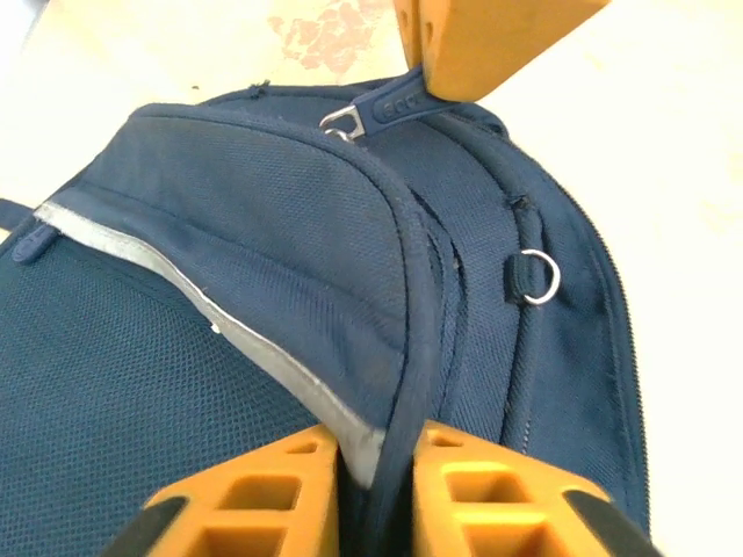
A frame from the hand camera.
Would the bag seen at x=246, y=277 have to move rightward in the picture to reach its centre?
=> Yes.
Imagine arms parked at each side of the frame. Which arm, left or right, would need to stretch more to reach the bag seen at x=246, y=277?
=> Right.
